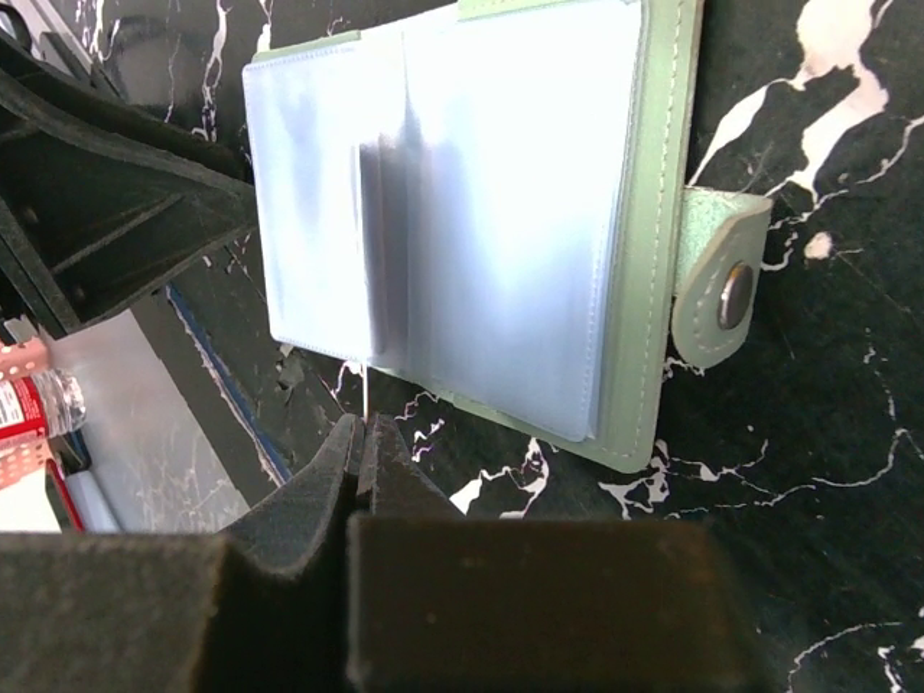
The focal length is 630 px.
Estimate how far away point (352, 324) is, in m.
0.192
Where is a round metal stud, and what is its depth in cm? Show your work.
Location: (739, 282)
Endpoints: (731, 327), (741, 263)
Size in pixels = sqrt((741 - 731)^2 + (327 - 263)^2) = 65 px
True size ≈ 1.2 cm
Distance from the camera = focal length * true size / size in pixels = 630 * 1.2 / 65 = 11.6 cm
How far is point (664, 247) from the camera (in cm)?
11.8
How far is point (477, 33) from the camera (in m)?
0.140
